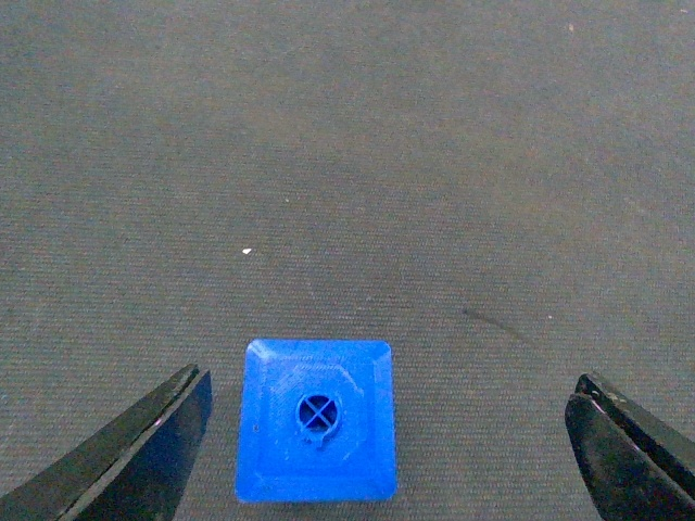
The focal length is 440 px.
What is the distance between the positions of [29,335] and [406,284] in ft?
0.572

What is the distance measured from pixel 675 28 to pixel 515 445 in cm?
35.9

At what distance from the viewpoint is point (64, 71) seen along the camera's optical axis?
261mm

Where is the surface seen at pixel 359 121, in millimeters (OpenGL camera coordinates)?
(2, 91, -265)

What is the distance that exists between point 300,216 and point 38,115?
0.525 ft

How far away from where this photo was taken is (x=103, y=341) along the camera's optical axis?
0.196m

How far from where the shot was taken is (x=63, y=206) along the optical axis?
0.728ft

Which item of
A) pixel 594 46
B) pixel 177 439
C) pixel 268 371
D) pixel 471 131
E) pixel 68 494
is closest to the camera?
pixel 68 494

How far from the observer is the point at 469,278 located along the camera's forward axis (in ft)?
0.741

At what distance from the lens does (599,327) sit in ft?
0.725

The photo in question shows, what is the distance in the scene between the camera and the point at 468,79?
0.291m

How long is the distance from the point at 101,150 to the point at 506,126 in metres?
0.239

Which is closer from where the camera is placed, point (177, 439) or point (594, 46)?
point (177, 439)

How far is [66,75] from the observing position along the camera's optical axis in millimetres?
259

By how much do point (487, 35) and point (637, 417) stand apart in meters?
0.308

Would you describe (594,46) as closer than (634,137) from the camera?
No

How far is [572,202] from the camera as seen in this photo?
0.254m

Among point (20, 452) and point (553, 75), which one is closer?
point (20, 452)

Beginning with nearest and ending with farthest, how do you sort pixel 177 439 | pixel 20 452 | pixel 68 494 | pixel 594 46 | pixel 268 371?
pixel 68 494 → pixel 177 439 → pixel 268 371 → pixel 20 452 → pixel 594 46

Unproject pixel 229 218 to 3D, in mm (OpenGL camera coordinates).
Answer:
(-66, 27, -228)

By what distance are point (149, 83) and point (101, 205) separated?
89 mm

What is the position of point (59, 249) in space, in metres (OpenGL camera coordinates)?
(-0.146, 0.011, -0.212)

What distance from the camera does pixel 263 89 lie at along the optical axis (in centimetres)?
26.9
